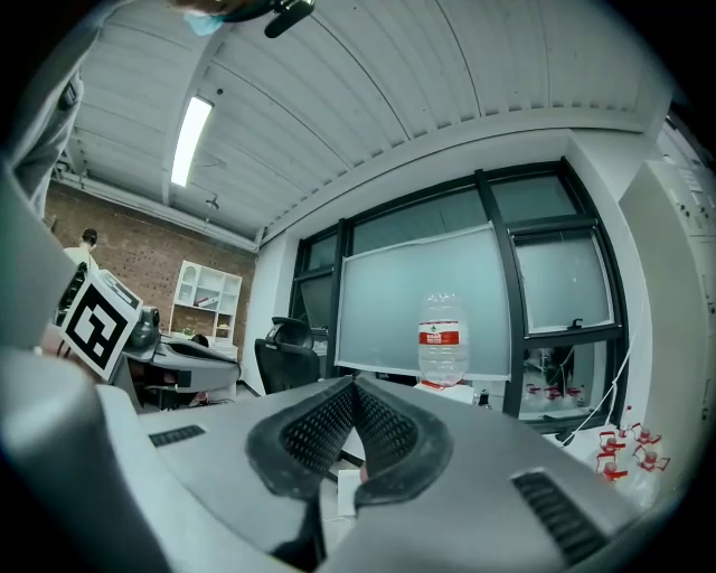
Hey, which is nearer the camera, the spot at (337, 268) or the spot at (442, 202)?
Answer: The spot at (442, 202).
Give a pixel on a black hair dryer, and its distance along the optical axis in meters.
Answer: Black hair dryer not found.
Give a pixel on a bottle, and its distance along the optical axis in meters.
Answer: (444, 337), 0.66 meters
